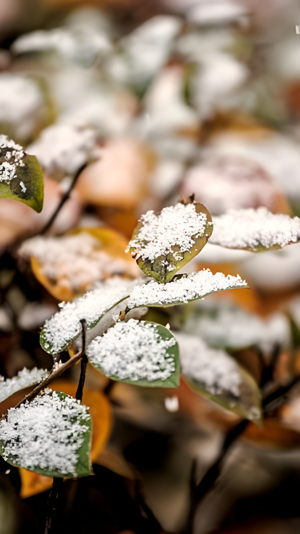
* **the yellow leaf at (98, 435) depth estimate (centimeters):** 16
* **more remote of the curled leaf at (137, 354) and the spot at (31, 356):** spot at (31, 356)
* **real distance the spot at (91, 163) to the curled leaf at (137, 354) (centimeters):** 9
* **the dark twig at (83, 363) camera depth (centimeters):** 15
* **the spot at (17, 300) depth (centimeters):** 18
